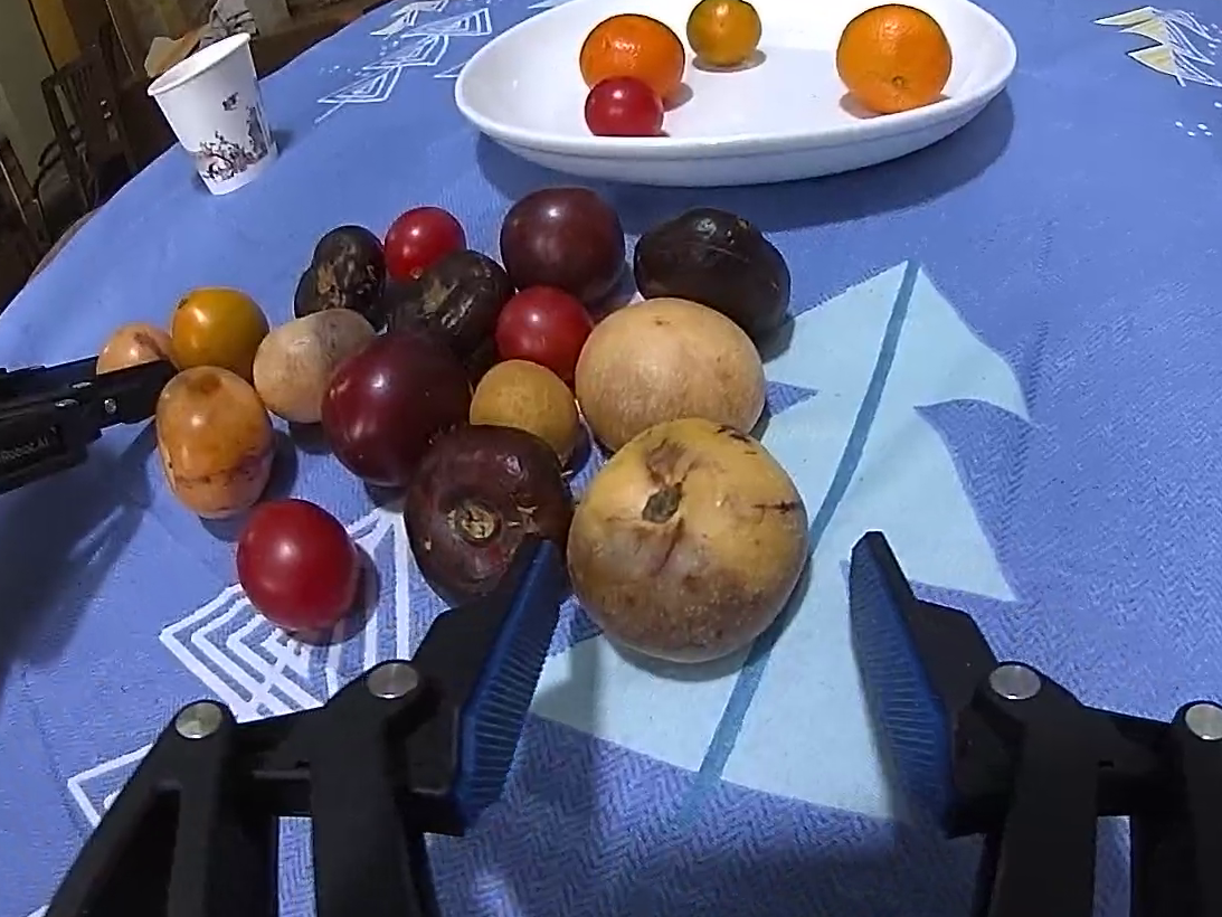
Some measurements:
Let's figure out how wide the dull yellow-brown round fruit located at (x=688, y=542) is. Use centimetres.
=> about 4.4 cm
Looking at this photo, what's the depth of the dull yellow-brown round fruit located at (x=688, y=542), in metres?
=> about 0.116 m
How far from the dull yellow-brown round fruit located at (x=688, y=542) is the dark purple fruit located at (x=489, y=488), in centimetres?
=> about 4.7 cm
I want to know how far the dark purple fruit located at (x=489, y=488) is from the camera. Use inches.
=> about 5.4 in
